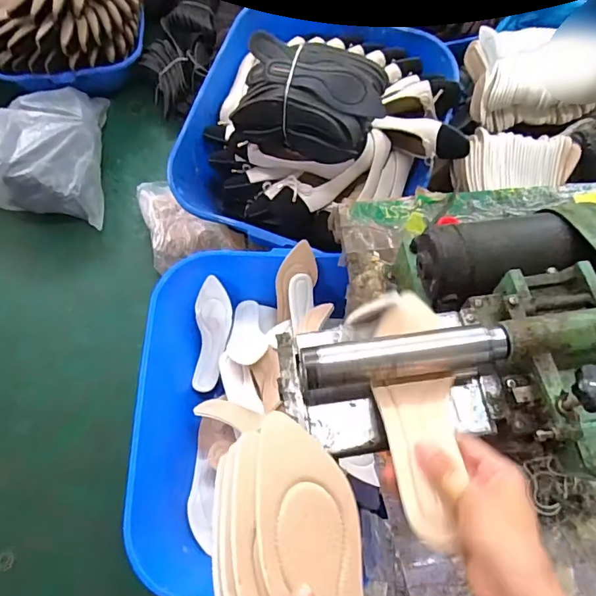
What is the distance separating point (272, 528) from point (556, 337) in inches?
11.45

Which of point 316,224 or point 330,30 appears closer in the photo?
point 316,224

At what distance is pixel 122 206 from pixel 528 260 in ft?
4.375

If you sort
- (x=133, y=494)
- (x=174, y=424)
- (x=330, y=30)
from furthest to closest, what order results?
(x=330, y=30)
(x=174, y=424)
(x=133, y=494)

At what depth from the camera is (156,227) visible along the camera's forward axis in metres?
1.386

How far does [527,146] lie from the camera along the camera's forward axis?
39.68 inches

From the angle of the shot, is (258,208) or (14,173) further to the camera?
(14,173)

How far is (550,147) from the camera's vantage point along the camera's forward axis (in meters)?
1.003

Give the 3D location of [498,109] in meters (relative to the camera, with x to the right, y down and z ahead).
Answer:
(0.480, -0.450, 1.139)

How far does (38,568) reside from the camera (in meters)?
1.151

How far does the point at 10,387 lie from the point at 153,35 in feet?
4.376

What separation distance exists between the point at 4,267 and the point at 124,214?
0.380 m

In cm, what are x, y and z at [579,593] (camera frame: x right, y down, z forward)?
(33.0, 34.7, 56.0)

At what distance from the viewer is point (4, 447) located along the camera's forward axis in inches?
50.12

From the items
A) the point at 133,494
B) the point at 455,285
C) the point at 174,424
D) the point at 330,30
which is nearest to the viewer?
the point at 455,285

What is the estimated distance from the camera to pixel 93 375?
4.481ft

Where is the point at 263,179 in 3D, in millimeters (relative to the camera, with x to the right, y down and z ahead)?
(-73, -251, 1014)

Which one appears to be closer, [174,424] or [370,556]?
[370,556]

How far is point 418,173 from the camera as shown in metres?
1.050

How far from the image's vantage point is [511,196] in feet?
2.669

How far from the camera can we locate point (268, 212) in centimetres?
99.9

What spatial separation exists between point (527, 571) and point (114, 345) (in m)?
1.298

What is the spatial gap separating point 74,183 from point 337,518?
1392 millimetres
